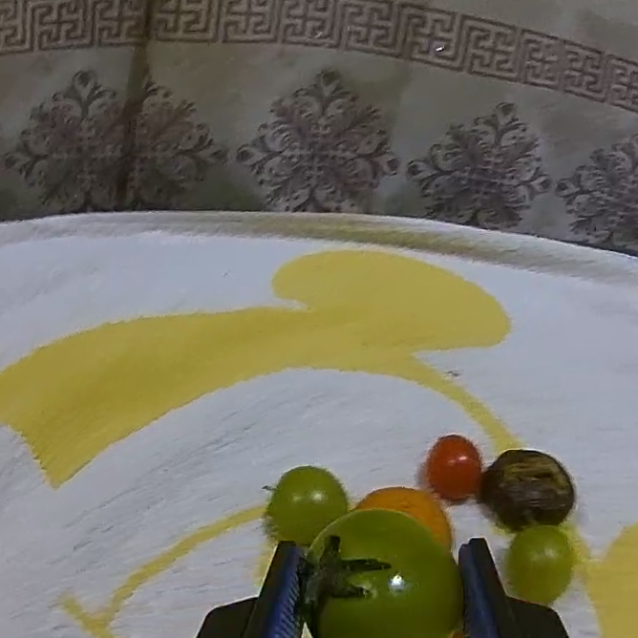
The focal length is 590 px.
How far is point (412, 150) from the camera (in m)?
0.477
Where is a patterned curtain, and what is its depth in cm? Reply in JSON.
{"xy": [293, 64], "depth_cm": 40.8}
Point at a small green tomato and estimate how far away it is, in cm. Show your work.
Location: (305, 500)
Opposite edges: (269, 534), (334, 476)
Size in pixels = √((334 - 269)² + (534 - 476)²) = 87 px
Real size ≈ 3.4 cm
Distance = focal length × real size / size in pixels = 590 × 3.4 / 87 = 23.1 cm
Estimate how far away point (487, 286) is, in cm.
41.7
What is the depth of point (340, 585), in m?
0.107
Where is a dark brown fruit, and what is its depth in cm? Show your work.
Location: (527, 486)
Opposite edges: (478, 496), (572, 482)
Size in pixels = √((572 - 478)² + (496 - 482)²) = 95 px
Real size ≈ 4.1 cm
Distance = focal length × real size / size in pixels = 590 × 4.1 / 95 = 25.5 cm
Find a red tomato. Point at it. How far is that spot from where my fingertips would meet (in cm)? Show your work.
Where the fingertips would meet: at (380, 560), depth ≈ 13.1 cm
Red tomato: at (453, 465), depth ≈ 24.4 cm
Ahead = object depth - fingertip depth = 24.4 - 13.1 = 11.3 cm
Right of the fingertips ≈ 3.0 cm
Down from the fingertips ≈ -1.1 cm
Straight-line distance = √(ahead² + right² + down²) = √(11.3² + 3.0² + (-1.1)²) = 11.7 cm
